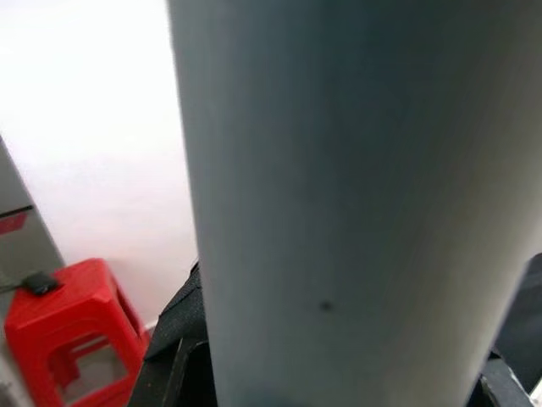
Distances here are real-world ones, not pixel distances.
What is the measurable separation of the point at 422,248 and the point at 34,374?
1123 mm

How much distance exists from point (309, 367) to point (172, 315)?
0.107ft

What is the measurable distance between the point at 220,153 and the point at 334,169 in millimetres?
15

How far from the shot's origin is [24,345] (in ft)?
2.797

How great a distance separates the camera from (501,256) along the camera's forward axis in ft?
0.161

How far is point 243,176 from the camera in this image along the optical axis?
0.045 m

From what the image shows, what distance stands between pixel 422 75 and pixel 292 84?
1.4 cm

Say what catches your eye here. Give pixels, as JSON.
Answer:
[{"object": "red stool", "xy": [68, 340]}]

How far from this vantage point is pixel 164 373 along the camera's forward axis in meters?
0.061

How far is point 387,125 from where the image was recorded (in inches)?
1.54

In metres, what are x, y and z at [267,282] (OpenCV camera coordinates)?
(-0.001, 0.012, 0.050)

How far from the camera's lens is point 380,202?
0.139 feet

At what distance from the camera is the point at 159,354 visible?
2.53 inches

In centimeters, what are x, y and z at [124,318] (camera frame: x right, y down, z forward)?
(-40.5, 32.6, 91.7)

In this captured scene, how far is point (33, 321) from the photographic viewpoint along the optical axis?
33.59 inches
